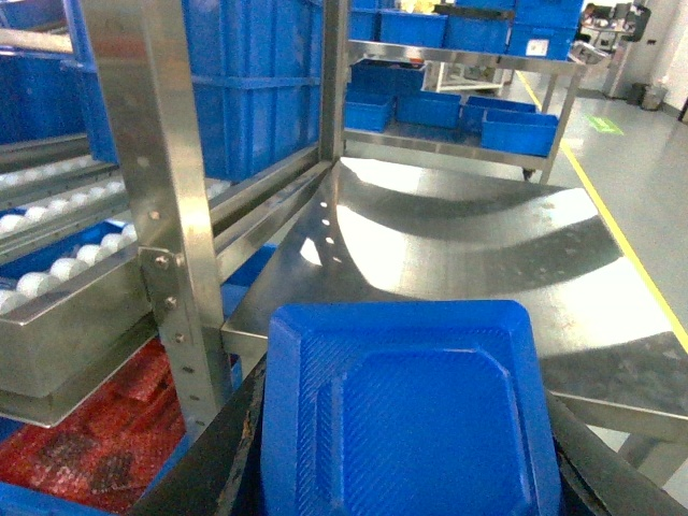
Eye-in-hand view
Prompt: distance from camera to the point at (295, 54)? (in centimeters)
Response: 85.6 centimeters

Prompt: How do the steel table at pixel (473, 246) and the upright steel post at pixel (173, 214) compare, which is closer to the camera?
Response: The upright steel post

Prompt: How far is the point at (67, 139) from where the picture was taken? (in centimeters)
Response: 86.1 centimeters

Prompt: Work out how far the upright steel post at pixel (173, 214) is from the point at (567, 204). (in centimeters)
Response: 77.1 centimeters

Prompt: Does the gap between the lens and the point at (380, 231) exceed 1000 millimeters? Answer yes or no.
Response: No

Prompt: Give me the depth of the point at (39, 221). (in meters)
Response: 0.551 meters

